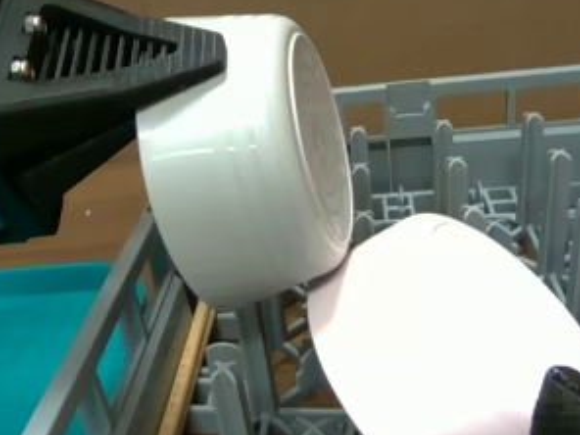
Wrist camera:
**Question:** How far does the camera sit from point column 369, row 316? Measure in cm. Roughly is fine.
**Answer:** Roughly 23 cm

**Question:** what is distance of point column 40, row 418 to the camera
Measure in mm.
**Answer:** Roughly 210 mm

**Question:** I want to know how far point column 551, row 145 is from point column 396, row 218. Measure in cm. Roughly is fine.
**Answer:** Roughly 11 cm

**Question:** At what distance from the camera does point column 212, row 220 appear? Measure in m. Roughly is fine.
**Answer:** Roughly 0.19 m

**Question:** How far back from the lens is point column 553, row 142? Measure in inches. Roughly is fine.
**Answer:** Roughly 17 in

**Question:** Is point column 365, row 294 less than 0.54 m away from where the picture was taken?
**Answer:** Yes

